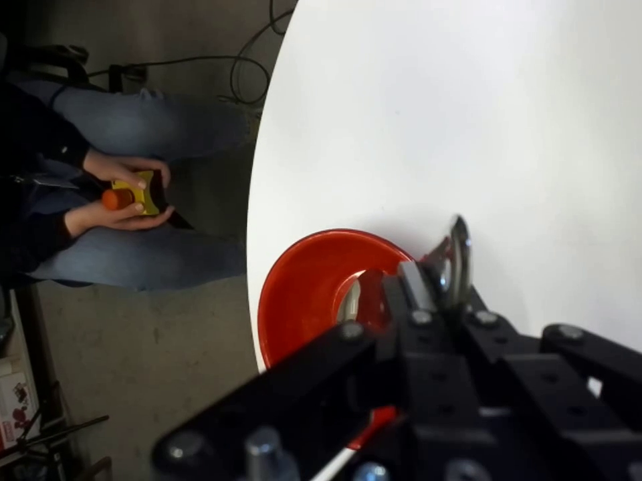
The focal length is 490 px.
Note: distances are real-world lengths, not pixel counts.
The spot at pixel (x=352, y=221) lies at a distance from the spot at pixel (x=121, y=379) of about 159.0 cm.
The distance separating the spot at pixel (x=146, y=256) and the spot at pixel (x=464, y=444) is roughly 91.9 cm.
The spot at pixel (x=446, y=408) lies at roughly 8.7 cm from the camera.
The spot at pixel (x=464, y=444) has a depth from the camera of 7.5 cm.
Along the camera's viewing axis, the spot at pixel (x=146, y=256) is 92.6 cm out.
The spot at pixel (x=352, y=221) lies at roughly 41.1 cm from the camera.
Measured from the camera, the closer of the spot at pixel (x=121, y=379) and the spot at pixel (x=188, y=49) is the spot at pixel (x=188, y=49).
